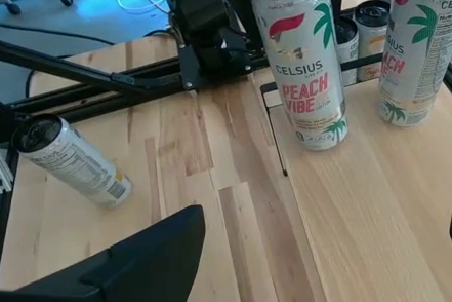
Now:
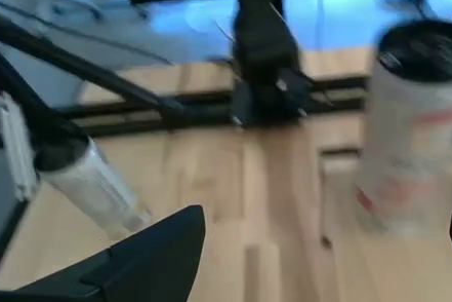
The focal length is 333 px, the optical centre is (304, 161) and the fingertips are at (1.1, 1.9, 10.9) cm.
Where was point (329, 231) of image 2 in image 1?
[284, 160]
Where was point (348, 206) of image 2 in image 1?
[292, 133]
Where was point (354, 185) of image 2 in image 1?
[286, 111]
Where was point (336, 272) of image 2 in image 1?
[293, 190]
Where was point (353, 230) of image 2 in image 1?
[301, 153]
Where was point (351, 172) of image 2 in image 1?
[281, 100]
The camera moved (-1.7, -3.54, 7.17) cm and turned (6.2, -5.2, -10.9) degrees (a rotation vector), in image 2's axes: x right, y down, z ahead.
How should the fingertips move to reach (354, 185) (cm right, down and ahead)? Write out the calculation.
Match in image 1: (286, 111)
Lens distortion: small
Corrected for the turn = (286, 111) rotated by (-6.2, 5.2, 10.9) degrees = (322, 148)
Parallax in y = 148 - 185 = -37 px
Pixels from centre = 148 - 161 = -13 px
Depth = (focal length * move down - pixels from centre * move ahead) / parallax = (333 * (-3.54) - (-13) * 7.17) / (-37) = (-1178.82 - (-93.21)) / (-37) = -1085.61 / (-37) = 29.3 cm
Right of the camera = (x - centre x) * depth / focal length = (354 - 304) * 29.3 / 333 = 4.4 cm
Down from the camera = (y - centre y) * depth / focal length = (185 - 161) * 29.3 / 333 = 2.1 cm
From the fingertips = (right, down, depth) - fingertips = (4.4, 2.1, 29.3) - (1.1, 1.9, 10.9) = (3.3, 0.2, 18.4) cm
Between the fingers? no
